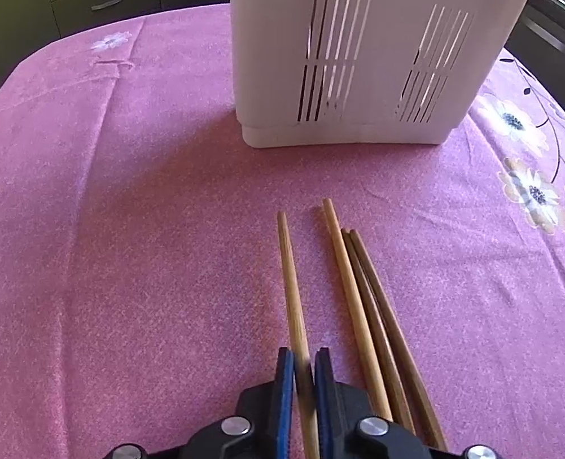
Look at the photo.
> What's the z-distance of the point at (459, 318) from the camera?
It's about 14.2 centimeters away.
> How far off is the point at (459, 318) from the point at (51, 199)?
Best guess: 22.6 centimeters.
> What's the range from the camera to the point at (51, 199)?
Close to 16.9 centimeters.
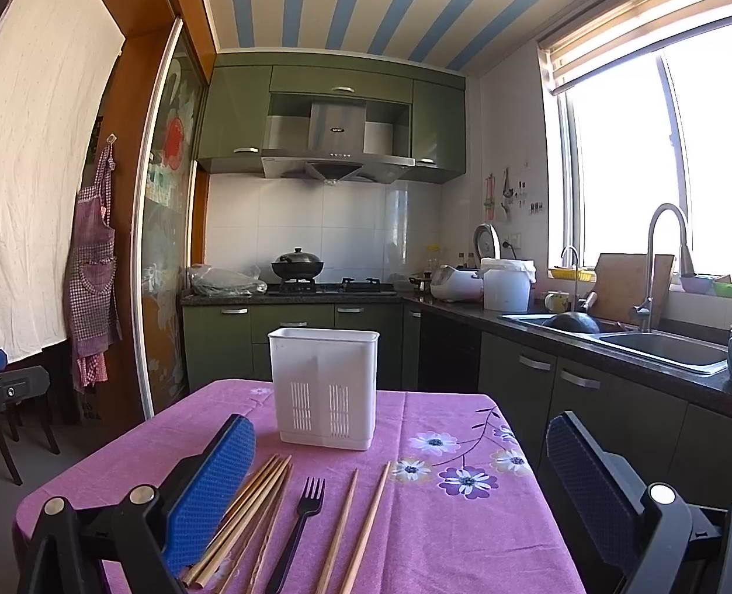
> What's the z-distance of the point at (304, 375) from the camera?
It's about 45.7 centimeters away.
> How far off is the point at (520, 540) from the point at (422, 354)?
Best guess: 153.9 centimeters.
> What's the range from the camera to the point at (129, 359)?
Close to 125.8 centimeters.
